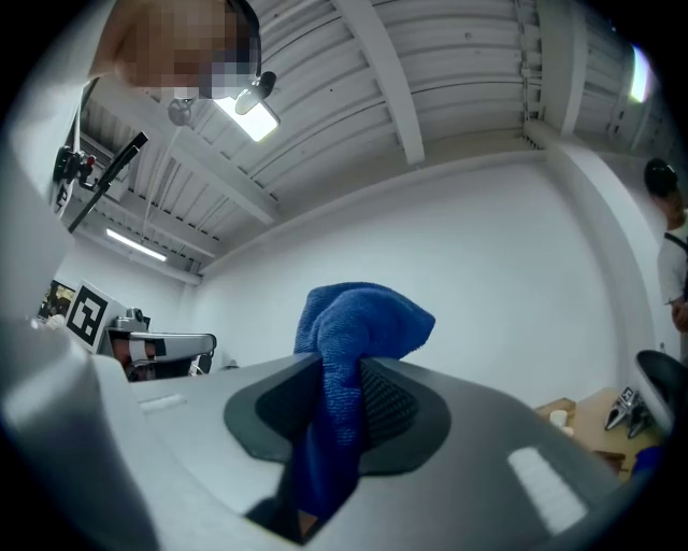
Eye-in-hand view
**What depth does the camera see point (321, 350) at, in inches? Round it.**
From the look of it, point (321, 350) is 4 inches from the camera.

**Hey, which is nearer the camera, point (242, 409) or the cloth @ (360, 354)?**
Of point (242, 409) and the cloth @ (360, 354), the shallower in depth is point (242, 409).

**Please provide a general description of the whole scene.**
A gripper holds a piece of blue fabric in the foreground of a white-walled room with exposed ceiling beams and bright lights. A person with a pixelated face is visible at the upper left, and another person stands at the far right. A table with several objects on it is located at the lower right.

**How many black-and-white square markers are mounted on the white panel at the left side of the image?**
One marker.

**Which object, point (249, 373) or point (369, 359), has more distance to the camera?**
Between point (249, 373) and point (369, 359), the object deeper in the scene is point (369, 359).

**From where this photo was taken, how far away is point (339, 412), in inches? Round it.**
Point (339, 412) sits 3 inches from the camera.

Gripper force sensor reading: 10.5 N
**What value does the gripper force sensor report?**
The gripper force sensor reports 10.5 N.

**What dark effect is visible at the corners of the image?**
Black vignetting from a wide-angle lens.

